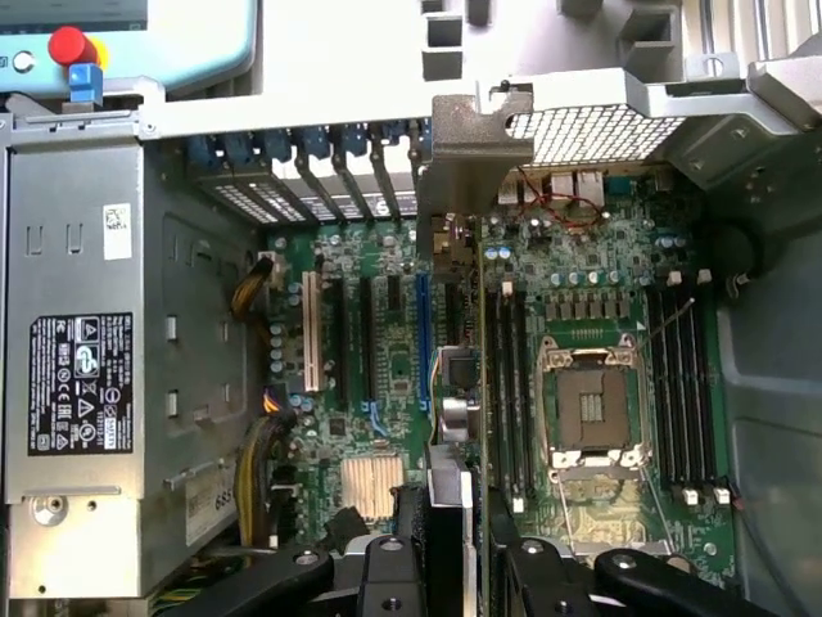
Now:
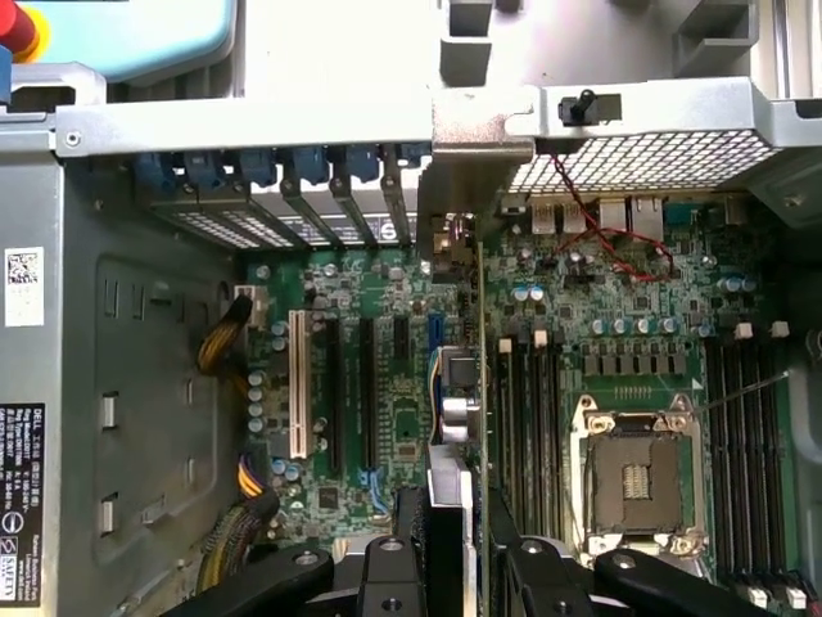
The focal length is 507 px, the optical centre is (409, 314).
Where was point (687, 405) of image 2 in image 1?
[633, 343]
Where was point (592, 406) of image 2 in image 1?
[553, 346]
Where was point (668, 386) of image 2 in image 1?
[617, 327]
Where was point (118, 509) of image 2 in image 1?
[179, 402]
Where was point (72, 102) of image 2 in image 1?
[143, 104]
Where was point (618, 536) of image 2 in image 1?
[577, 453]
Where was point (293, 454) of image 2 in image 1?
[307, 388]
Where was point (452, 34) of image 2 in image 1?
[430, 45]
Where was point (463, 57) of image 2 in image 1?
[440, 63]
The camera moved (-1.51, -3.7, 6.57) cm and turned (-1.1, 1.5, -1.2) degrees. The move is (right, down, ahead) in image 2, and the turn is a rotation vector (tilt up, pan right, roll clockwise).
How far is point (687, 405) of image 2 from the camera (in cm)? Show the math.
Match in image 1: (633, 343)
Lens distortion: small
Without the rotation = (633, 343) rotated by (1.1, -1.5, 1.2) degrees = (617, 337)
Parallax in x = 617 − 687 = -70 px
Pixels from centre = 617 − 409 = 208 px
Depth = (focal length × move right − pixels from centre × move ahead) / parallax = (507 × (-1.51) − 208 × 6.57) / (-70) = (-765.57 − 1366.56) / (-70) = -2132.13 / (-70) = 30.5 cm
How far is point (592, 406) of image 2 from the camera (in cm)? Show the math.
Match in image 1: (553, 346)
Lens distortion: small
Without the rotation = (553, 346) rotated by (1.1, -1.5, 1.2) degrees = (538, 339)
Parallax in y = 339 − 406 = -67 px
Pixels from centre = 339 − 314 = 25 px
Depth = (focal length × move down − pixels from centre × move ahead) / parallax = (507 × (-3.7) − 25 × 6.57) / (-67) = (-1875.9 − 164.25) / (-67) = -2040.15 / (-67) = 30.5 cm
